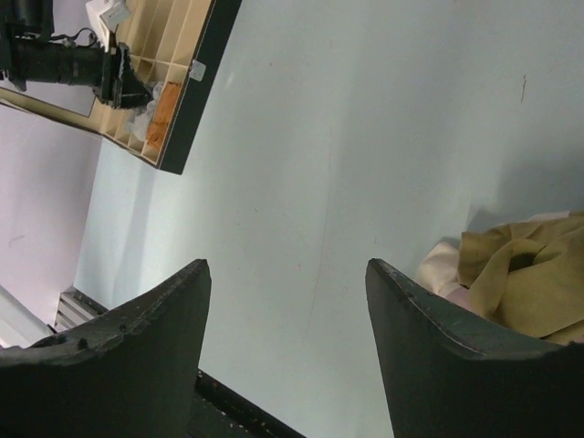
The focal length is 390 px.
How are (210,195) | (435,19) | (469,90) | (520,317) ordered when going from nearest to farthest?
1. (520,317)
2. (469,90)
3. (435,19)
4. (210,195)

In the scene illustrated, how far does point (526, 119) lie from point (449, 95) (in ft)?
0.252

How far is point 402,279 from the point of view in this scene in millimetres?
119

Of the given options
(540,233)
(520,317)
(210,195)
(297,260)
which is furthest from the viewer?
(210,195)

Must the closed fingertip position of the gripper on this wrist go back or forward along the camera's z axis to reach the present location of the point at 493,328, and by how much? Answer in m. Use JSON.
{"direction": "back", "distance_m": 0.067}

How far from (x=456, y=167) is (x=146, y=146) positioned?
0.506 meters

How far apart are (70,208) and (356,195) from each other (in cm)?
76.8

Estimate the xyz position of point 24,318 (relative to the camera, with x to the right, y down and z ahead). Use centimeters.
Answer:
(-39.4, 14.7, 56.9)

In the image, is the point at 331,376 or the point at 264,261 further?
the point at 264,261

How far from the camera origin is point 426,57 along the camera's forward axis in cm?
41.1

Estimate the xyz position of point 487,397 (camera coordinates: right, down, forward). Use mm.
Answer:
(30, 27, 59)

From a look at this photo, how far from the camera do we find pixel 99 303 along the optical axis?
0.803m

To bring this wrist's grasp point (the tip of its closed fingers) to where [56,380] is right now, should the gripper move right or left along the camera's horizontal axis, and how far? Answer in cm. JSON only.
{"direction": "left", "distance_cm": 2.9}

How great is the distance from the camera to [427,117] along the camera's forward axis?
400mm

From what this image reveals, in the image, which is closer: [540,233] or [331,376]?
[540,233]

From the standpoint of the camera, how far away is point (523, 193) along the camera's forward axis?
0.334 m

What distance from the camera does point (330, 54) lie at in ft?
1.624

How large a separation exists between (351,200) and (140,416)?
0.385 meters

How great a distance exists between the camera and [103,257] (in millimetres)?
823

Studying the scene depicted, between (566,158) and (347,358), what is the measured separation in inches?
10.93

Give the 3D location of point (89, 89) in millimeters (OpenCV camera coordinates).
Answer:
(-412, -263, 792)

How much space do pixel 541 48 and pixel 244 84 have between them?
39.2 cm

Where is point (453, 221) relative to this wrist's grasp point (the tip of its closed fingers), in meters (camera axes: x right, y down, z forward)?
(0.153, -0.016, 0.220)

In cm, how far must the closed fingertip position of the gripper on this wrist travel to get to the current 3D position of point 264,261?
37.5

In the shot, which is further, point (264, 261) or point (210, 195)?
point (210, 195)

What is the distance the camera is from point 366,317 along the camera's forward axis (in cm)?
41.3

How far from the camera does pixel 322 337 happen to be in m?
0.444
